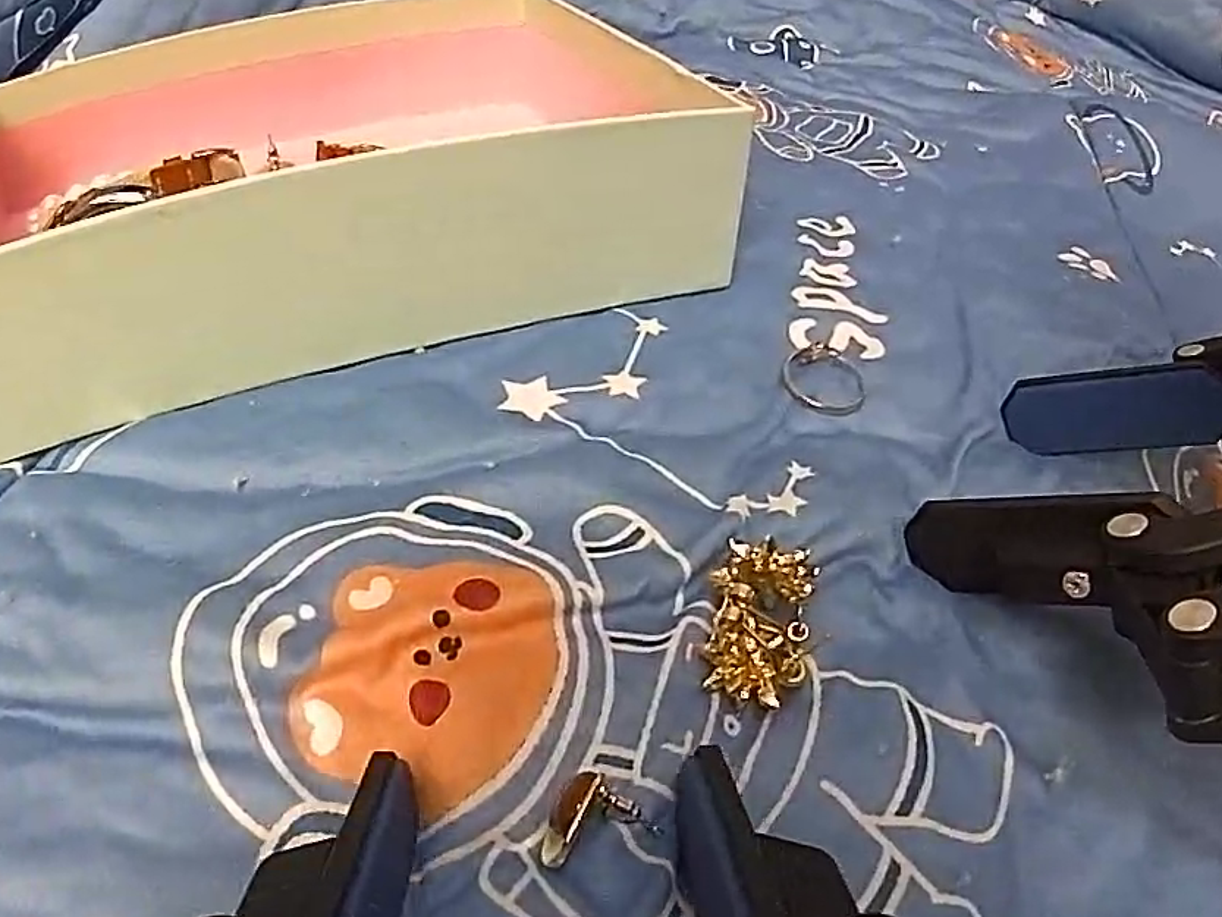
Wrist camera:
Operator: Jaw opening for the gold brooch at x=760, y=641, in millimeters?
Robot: 16 mm.
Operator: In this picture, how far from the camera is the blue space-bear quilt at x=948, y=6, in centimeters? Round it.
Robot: 42 cm.
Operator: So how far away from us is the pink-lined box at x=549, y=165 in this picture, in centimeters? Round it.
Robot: 18 cm.
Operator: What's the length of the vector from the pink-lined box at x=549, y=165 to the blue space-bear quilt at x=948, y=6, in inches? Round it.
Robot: 16 in.
